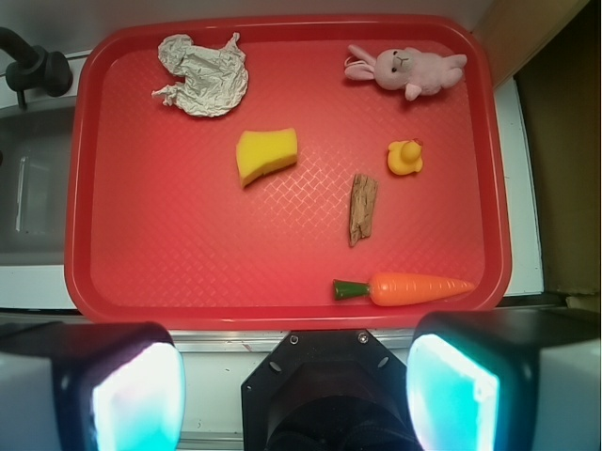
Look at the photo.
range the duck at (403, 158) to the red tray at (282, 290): 16.5 cm
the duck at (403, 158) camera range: 28.2 cm
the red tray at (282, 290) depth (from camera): 28.6 cm
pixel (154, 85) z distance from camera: 31.5 cm
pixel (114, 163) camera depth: 30.5 cm
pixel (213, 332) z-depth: 28.4 cm
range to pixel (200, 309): 28.5 cm
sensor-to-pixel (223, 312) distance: 27.9 cm
